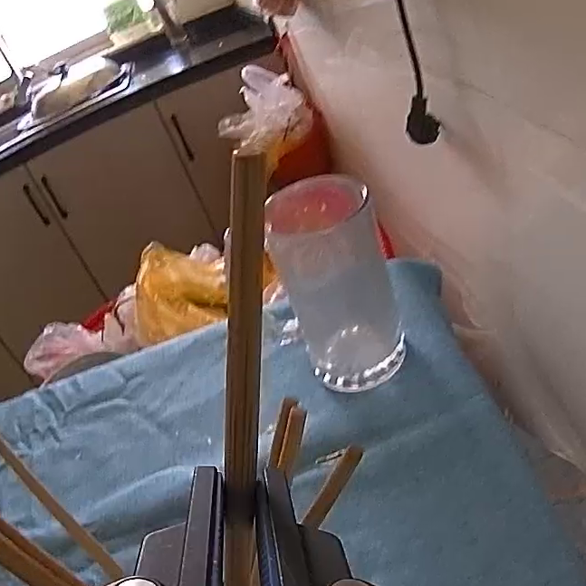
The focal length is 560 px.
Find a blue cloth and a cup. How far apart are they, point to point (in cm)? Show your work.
Blue cloth: pixel (444, 515), depth ≈ 32.8 cm
Cup: pixel (322, 242), depth ≈ 35.4 cm
Difference across the image ≈ 19.3 cm
Depth difference = 35.4 − 32.8 = 2.6 cm
Total distance = √(difference across the image² + depth difference²) = √(19.3² + 2.6²) = 19.5 cm
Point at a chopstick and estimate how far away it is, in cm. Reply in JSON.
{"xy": [36, 487], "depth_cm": 23.6}
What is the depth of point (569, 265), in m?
0.391
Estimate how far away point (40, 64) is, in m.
1.680
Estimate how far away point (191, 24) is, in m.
1.580
